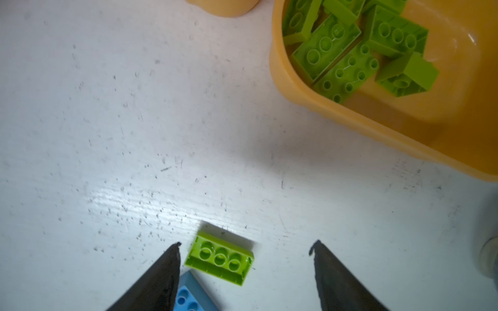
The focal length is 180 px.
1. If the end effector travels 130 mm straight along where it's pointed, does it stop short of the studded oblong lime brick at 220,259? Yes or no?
No
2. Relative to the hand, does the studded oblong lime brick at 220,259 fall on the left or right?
left
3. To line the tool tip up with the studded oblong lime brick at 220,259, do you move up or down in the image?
down
